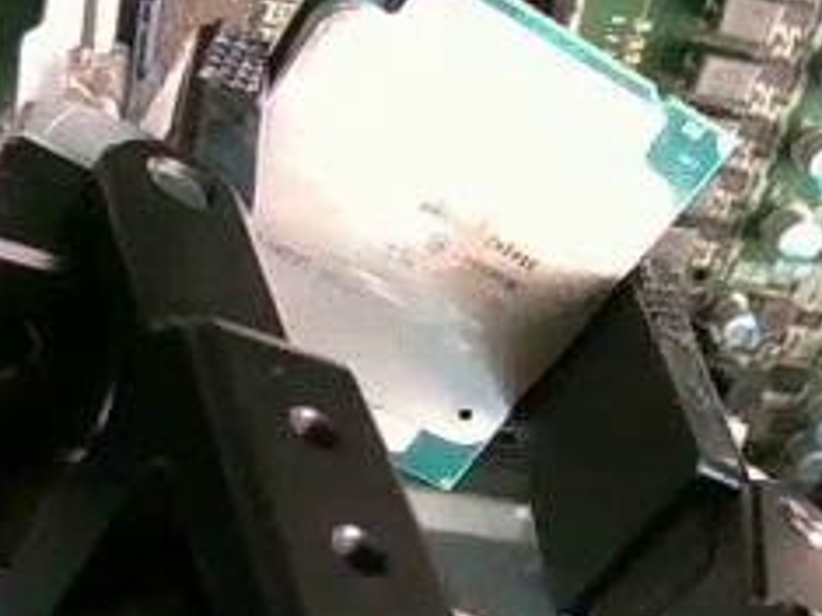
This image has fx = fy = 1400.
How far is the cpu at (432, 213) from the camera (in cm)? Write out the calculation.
Physical span ≈ 4.4 cm
Endpoints: (258, 98), (582, 313)
Apparent span = sqrt((582 - 258)^2 + (313 - 98)^2) = 389 px
Depth = focal length * physical span / apparent span = 1400 * 4.4 / 389 = 15.8 cm
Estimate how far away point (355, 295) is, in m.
0.154
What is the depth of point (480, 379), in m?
0.162
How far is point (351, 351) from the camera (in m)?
0.159
